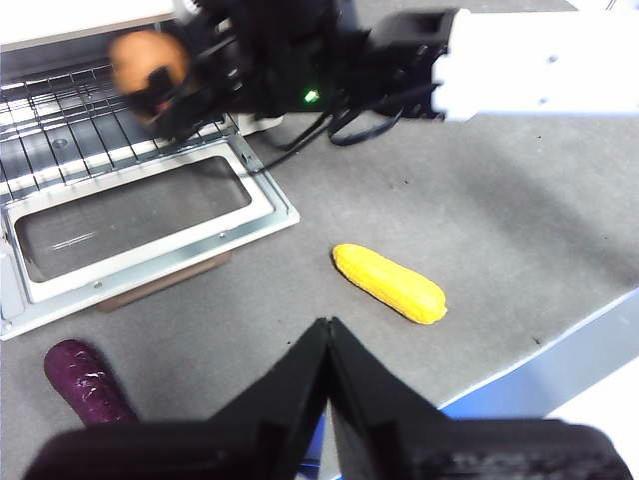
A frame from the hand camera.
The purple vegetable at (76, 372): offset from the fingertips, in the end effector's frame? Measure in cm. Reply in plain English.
The TCP reaches the purple vegetable at (76, 372) after a tool-frame translation of 20.9 centimeters left, 16.4 centimeters down and 21.1 centimeters forward.
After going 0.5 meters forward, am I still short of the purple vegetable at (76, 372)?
no
